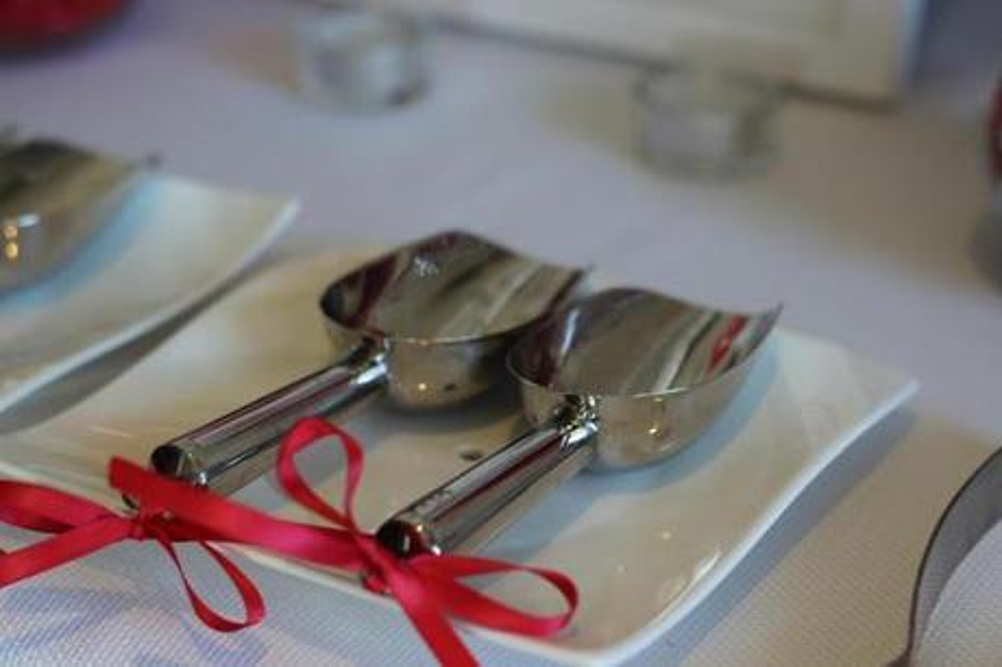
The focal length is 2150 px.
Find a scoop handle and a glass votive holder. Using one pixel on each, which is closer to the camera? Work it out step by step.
Scoop handle: at (266, 426), depth ~ 57.4 cm
Glass votive holder: at (704, 120), depth ~ 79.1 cm
Compare the depths: 57.4 < 79.1
Answer: scoop handle
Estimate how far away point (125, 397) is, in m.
0.627
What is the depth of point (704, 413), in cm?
59.3
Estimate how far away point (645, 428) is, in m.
0.582
